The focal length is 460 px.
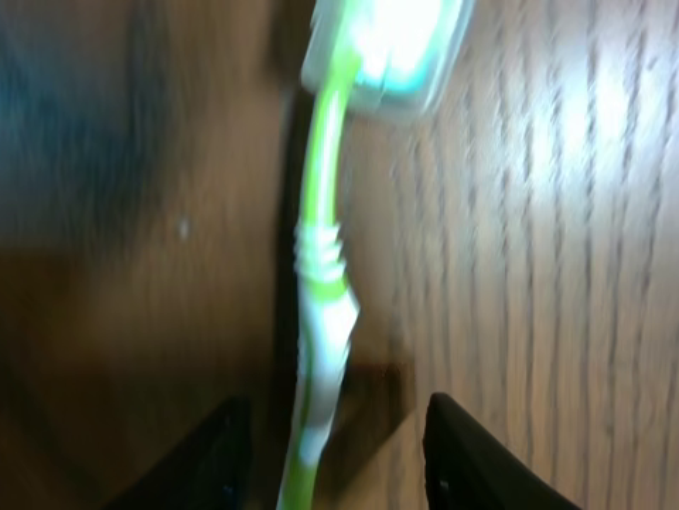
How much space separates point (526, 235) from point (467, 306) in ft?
0.063

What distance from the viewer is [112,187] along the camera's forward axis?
0.090m

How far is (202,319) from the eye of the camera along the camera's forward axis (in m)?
0.098

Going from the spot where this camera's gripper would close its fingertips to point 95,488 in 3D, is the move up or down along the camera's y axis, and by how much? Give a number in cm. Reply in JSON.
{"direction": "down", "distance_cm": 2.2}

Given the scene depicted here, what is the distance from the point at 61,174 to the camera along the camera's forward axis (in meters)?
0.089

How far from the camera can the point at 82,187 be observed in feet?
0.295

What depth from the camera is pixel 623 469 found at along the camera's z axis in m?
0.113

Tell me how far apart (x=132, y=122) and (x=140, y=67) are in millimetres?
10

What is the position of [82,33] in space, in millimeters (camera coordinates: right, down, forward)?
(-48, -41, 83)

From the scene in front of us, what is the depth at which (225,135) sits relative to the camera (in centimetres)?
8.9

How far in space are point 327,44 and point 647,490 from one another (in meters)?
0.127

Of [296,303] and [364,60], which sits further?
[296,303]

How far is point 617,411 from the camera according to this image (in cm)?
10.8

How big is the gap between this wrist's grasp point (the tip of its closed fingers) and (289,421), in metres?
0.013

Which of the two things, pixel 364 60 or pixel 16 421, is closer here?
pixel 364 60

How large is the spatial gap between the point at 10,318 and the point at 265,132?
69 millimetres

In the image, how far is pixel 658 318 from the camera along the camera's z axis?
102 millimetres

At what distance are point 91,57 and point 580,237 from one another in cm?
10.3

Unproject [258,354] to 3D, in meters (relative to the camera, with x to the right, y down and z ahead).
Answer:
(-0.018, 0.022, 0.100)

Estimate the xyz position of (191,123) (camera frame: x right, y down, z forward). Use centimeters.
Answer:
(-2.9, -2.5, 8.8)

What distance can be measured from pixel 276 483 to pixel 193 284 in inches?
2.06

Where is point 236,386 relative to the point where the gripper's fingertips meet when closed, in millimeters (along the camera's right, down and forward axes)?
(-19, -5, 7)

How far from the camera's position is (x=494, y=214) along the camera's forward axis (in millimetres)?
95

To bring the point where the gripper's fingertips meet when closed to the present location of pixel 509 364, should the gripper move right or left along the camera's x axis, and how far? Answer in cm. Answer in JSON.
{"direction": "right", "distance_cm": 4.2}
